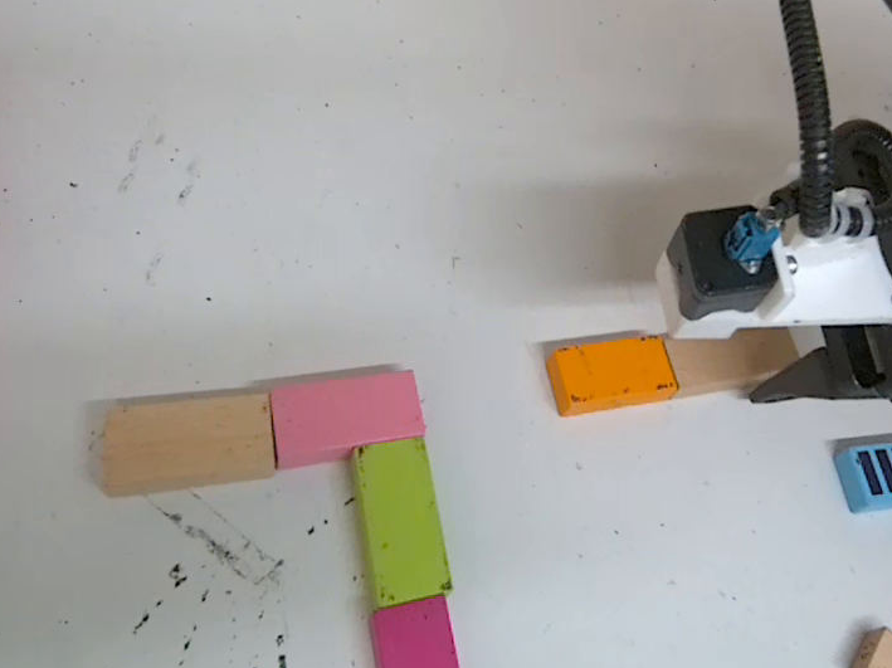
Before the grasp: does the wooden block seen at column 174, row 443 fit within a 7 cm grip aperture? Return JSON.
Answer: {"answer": true}
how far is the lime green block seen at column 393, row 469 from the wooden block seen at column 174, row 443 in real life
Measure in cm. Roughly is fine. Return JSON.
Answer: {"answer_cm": 8}
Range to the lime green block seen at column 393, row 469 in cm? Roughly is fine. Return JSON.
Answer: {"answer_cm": 34}
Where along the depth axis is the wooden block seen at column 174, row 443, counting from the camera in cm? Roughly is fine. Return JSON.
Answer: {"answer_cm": 32}
